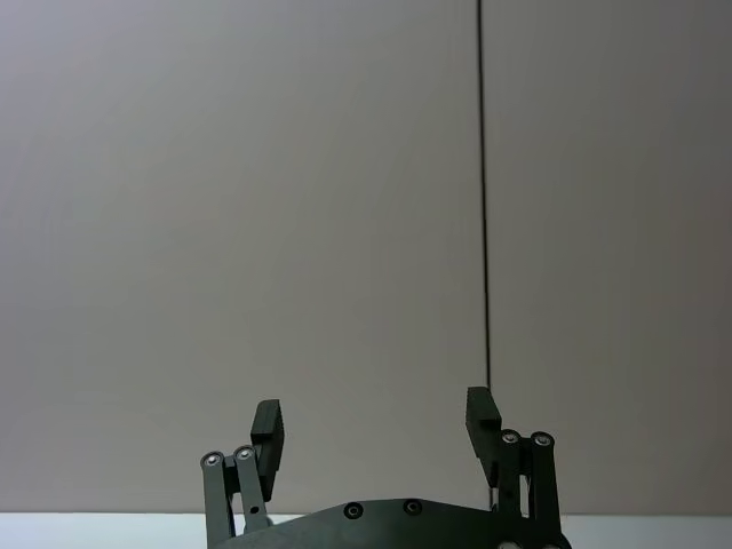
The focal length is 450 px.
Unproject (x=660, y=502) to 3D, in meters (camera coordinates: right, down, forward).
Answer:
(0.304, 0.233, 0.457)

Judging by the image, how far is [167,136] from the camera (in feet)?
1.334

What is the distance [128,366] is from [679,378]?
1.812 ft

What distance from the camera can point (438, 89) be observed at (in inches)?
14.39

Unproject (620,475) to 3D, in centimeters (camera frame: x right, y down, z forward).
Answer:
(26.3, 20.5, 45.6)

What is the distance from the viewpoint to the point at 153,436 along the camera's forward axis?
1.673 feet

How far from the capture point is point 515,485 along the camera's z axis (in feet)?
0.422

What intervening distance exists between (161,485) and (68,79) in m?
0.446

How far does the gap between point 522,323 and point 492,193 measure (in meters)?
0.125

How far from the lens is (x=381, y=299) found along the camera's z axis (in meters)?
0.430

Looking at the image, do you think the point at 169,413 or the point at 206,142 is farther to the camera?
the point at 169,413

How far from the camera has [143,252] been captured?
17.46 inches

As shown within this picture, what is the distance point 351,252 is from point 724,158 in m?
0.310

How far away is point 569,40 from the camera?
34.0cm

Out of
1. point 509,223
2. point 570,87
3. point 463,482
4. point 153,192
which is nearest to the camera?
point 570,87

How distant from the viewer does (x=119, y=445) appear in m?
0.517

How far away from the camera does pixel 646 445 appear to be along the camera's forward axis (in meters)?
0.441

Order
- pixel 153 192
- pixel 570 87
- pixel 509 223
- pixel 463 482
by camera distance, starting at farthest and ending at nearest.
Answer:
pixel 463 482, pixel 153 192, pixel 509 223, pixel 570 87

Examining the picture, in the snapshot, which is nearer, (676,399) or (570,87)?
(570,87)

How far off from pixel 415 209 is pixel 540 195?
0.347 feet

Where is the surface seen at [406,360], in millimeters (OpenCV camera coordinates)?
(43, 85, 447)

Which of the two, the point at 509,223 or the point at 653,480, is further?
the point at 653,480

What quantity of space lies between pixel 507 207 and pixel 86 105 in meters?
0.388
